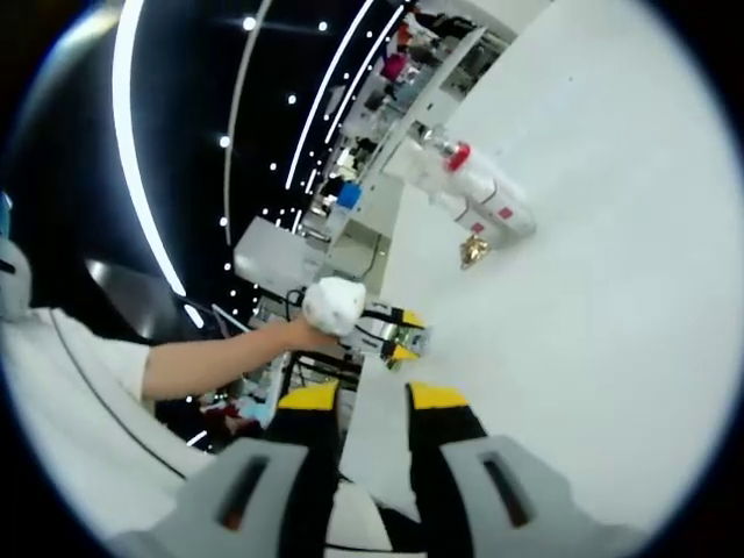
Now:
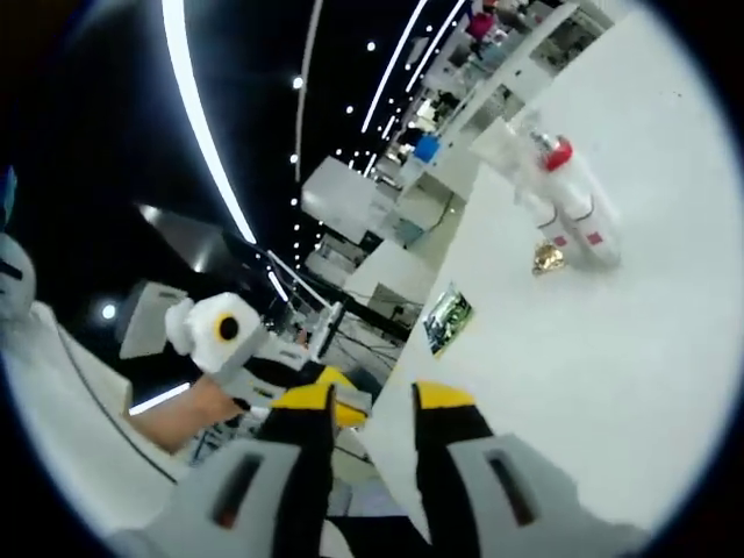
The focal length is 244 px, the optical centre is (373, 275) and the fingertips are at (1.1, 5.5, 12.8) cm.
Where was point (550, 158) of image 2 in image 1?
[453, 160]
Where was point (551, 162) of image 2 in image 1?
[454, 162]
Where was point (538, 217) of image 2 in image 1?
[453, 212]
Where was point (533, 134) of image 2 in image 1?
[436, 144]
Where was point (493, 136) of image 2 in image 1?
[402, 154]
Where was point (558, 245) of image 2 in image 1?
[477, 233]
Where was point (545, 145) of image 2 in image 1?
[447, 151]
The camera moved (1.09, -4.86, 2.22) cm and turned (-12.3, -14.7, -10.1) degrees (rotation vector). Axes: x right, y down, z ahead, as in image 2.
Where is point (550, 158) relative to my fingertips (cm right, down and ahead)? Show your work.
Match in image 1: (453, 160)
Lens distortion: too large to triangulate
Estimated depth: about 16.1 cm
Right of the camera: about 16.3 cm
Down from the camera: about -10.8 cm
Offset = (right, down, depth) - fingertips = (16.3, -10.8, 16.1) - (1.1, 5.5, 12.8) = (15.2, -16.3, 3.3) cm
If I closed now, would that point be between the fingertips? no
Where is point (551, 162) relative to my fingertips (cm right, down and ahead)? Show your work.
Match in image 1: (454, 162)
Lens distortion: too large to triangulate
Estimated depth: about 16.2 cm
Right of the camera: about 16.5 cm
Down from the camera: about -10.5 cm
Offset = (right, down, depth) - fingertips = (16.5, -10.5, 16.2) - (1.1, 5.5, 12.8) = (15.4, -16.0, 3.4) cm
If I closed now, would that point be between the fingertips? no
